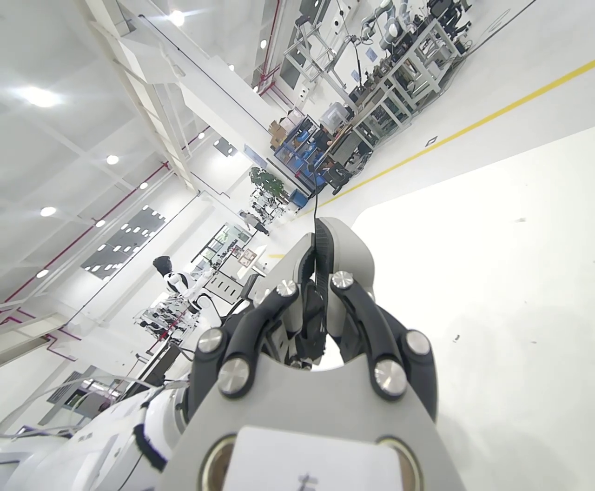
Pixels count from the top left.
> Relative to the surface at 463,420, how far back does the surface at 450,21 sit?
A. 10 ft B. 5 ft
A.
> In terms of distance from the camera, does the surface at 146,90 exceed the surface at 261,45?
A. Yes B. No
B.
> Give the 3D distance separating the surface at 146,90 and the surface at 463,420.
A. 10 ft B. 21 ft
B.
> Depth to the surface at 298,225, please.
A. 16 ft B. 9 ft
A.
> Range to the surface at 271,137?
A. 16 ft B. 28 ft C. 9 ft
A.
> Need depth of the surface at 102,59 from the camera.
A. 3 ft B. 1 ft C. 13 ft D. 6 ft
C.
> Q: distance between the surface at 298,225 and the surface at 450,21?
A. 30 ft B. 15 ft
B.
